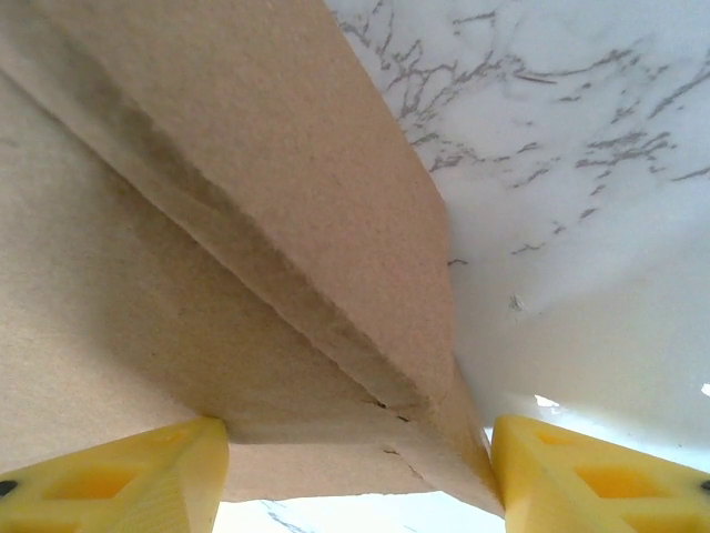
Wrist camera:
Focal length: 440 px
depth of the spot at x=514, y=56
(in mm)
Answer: 83 mm
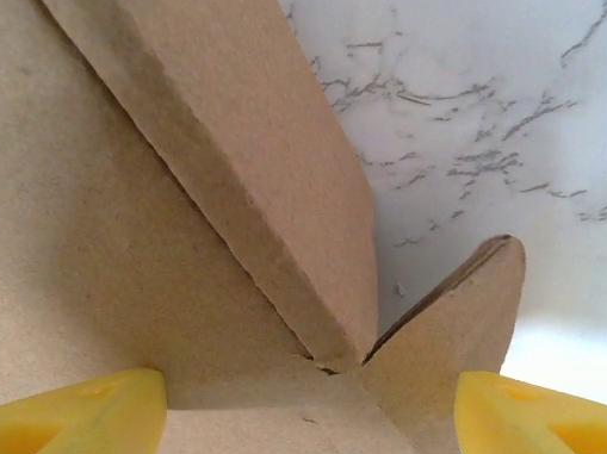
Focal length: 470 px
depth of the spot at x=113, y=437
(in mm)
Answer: 74 mm
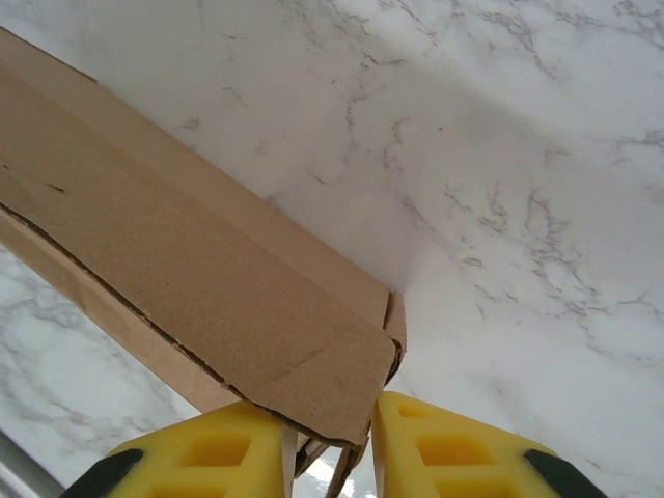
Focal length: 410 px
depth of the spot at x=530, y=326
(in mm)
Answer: 263 mm
